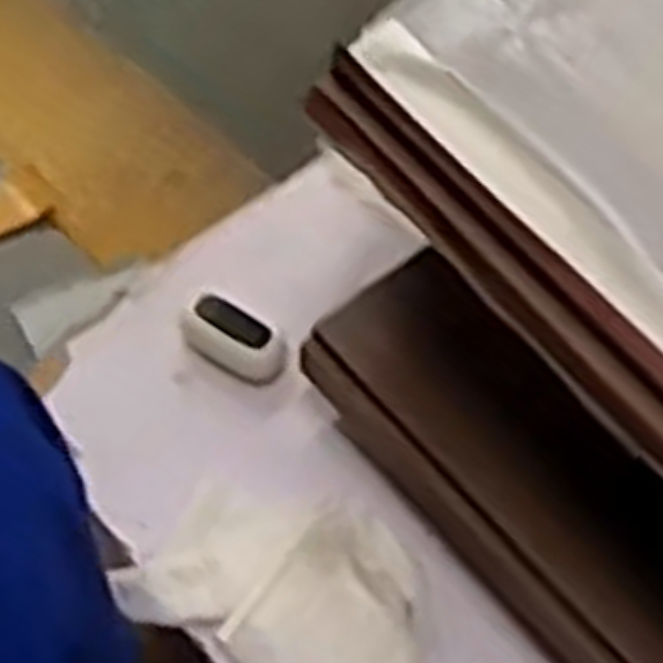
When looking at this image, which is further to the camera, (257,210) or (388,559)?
(257,210)

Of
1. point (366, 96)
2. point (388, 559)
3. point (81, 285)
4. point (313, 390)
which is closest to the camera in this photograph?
point (366, 96)

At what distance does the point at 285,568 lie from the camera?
86.5 centimetres

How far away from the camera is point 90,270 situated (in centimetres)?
122.7

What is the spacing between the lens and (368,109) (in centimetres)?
74.3

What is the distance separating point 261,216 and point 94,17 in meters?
0.730

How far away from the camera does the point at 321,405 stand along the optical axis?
37.17 inches

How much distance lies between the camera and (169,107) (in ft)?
4.283

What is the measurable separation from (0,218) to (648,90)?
66.7 cm

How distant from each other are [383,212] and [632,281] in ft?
1.025

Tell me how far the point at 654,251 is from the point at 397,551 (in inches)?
10.04

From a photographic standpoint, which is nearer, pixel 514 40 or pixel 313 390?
pixel 514 40

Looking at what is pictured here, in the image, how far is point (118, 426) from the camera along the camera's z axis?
95.2 cm

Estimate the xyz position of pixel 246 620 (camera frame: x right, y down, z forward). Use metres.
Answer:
(-0.050, 0.170, 0.855)

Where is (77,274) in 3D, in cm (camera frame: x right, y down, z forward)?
(-21.5, -4.8, 122.8)

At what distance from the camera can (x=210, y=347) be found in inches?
37.51

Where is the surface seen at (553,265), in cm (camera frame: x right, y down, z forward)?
(10.7, -3.2, 69.5)

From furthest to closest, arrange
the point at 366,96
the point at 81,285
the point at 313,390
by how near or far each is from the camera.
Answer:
the point at 81,285 → the point at 313,390 → the point at 366,96

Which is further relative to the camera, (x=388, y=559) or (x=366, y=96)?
(x=388, y=559)

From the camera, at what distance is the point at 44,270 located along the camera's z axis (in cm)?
123.2

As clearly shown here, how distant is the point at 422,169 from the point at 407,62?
0.060m

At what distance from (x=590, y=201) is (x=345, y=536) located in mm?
267

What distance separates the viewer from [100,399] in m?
0.961
